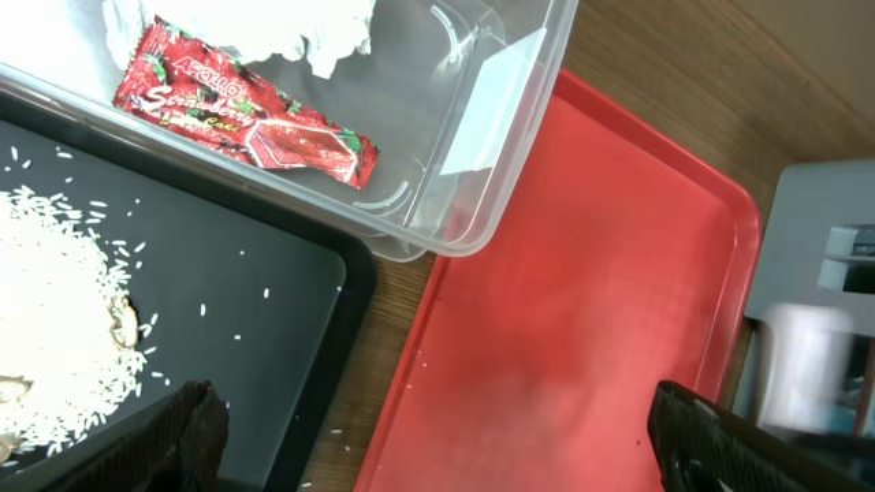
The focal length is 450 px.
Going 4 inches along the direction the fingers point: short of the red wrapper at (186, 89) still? Yes.
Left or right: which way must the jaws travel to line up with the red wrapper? Left.
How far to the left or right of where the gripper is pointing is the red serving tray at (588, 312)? Right 4.7 inches.
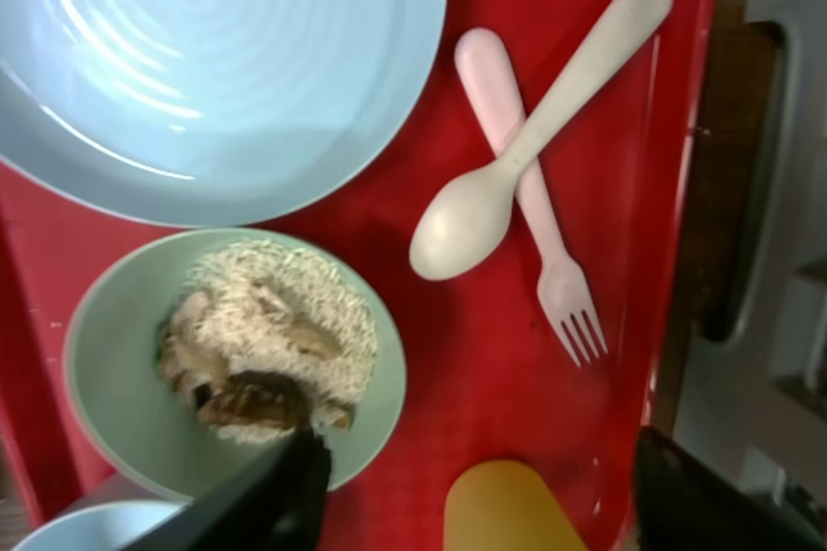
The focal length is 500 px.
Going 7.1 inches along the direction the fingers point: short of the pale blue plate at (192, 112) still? No.
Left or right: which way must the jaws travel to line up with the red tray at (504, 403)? Right.
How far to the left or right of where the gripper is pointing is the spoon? Left 0.2 inches.
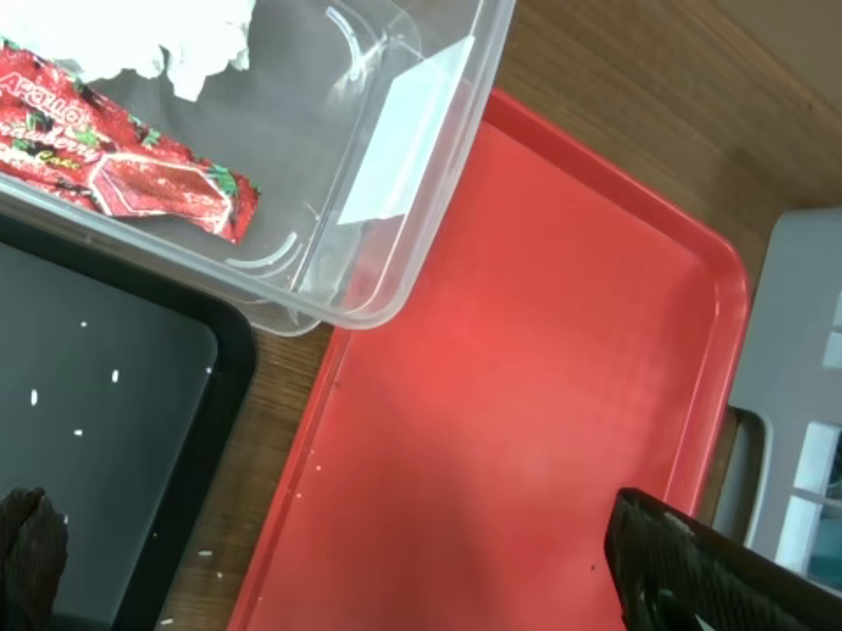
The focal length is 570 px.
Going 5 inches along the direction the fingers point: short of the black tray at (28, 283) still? Yes.
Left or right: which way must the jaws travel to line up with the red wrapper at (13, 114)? Left.
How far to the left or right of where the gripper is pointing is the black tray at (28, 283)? Left 5.3 inches.
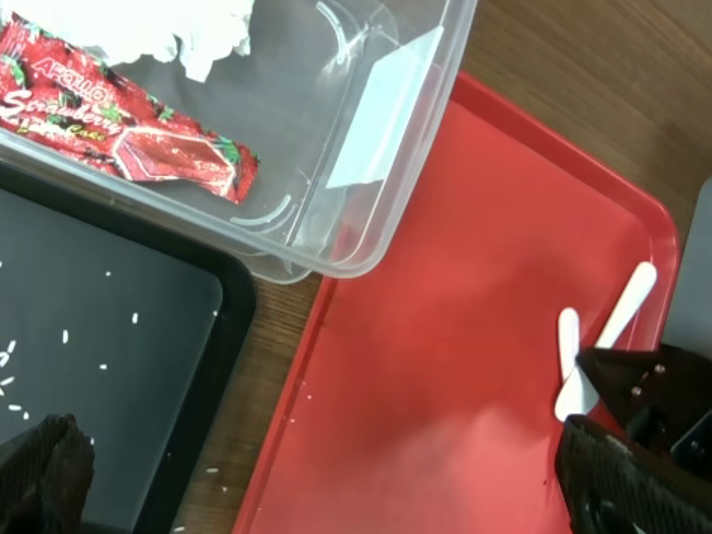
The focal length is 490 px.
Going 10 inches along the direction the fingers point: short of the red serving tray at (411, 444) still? No.
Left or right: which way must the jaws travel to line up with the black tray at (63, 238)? Left.
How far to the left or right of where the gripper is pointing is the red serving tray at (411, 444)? Right 2.3 inches.
